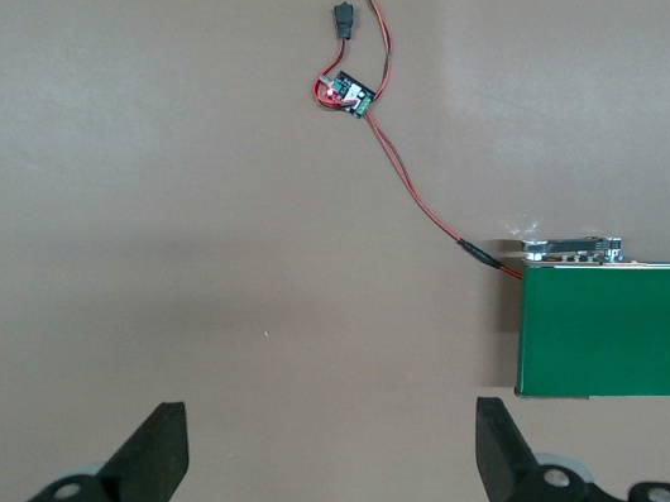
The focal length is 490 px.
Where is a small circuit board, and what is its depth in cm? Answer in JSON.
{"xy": [349, 90], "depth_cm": 56.5}
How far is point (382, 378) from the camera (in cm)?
62.1
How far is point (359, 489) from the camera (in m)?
0.640
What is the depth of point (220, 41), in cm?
56.8
